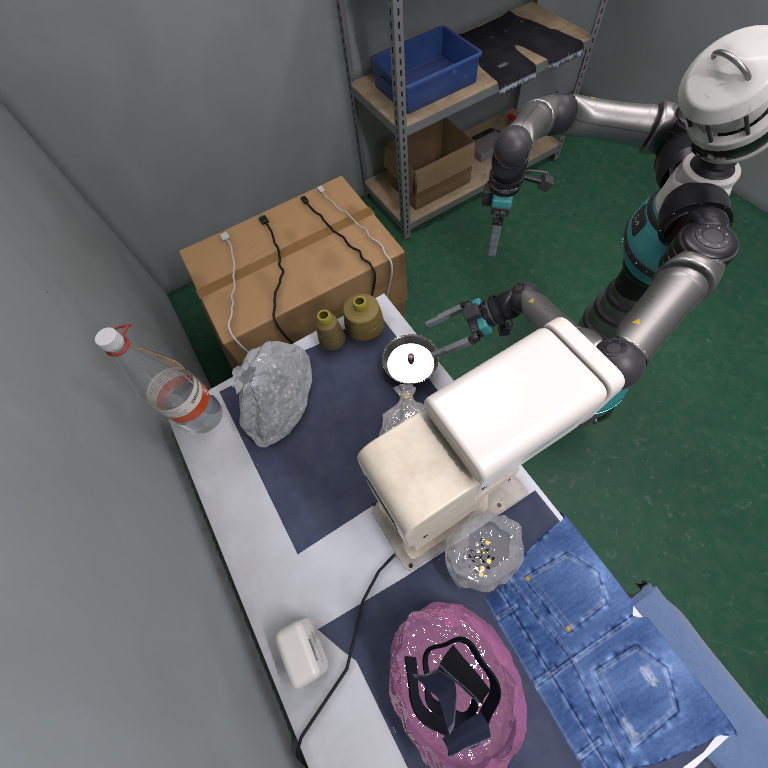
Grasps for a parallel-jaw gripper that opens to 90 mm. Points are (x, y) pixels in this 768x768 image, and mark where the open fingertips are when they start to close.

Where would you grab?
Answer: [[279, 662], [317, 629]]

